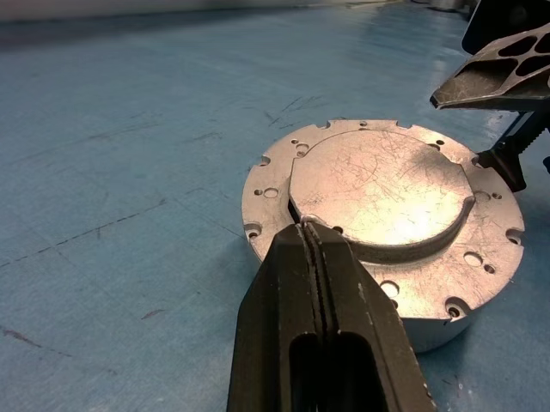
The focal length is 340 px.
Find the depth of the lid at [378, 184]. Reply in plain English.
Answer:
The distance between the lens and the lid at [378, 184] is 4.6 in.
camera distance: the spot at [257, 49] less than the spot at [135, 93]?
Answer:
no
between the spot at [158, 284] and the spot at [88, 342] which is further from camera
Reply in plain English.
Answer:
Checking the spot at [158, 284] against the spot at [88, 342], the farther from the camera turns out to be the spot at [158, 284].
What distance is the spot at [25, 186] from the camera at? Reply in plain English.
Answer:
The z-distance from the camera to the spot at [25, 186] is 6.8 in.
What's the range from the camera to the spot at [510, 218]? Reply in plain English.
Answer:
Along the camera's viewing axis, the spot at [510, 218] is 4.4 in out.
Give me the range from the camera to the spot at [81, 315]. Reply in plain English.
Answer:
The distance from the camera to the spot at [81, 315] is 4.6 in.
Roughly how far is the spot at [81, 315] from the lid at [378, 184] in the actual scene? Reply in plain English.
Answer:
The 3D distance between the spot at [81, 315] and the lid at [378, 184] comes to 4.4 in.
